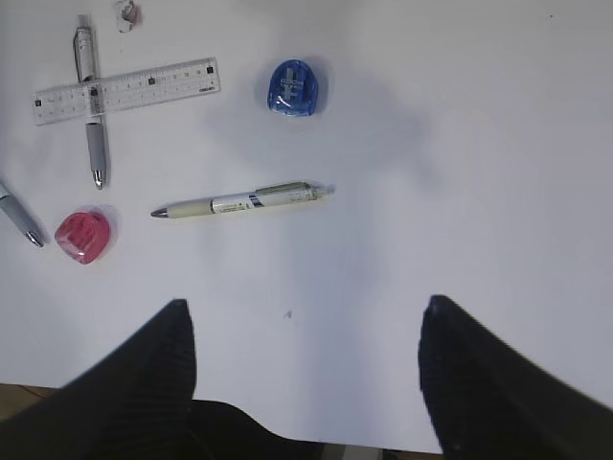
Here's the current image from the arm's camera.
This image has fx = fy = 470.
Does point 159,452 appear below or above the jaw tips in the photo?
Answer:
Below.
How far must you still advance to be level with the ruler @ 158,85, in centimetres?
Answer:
30.7 centimetres.
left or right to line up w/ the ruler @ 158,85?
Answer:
Left.
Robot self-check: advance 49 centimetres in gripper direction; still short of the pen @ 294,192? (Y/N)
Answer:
N.
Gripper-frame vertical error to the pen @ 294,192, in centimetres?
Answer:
6.3 centimetres down.
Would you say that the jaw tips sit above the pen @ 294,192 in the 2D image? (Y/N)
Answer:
N.
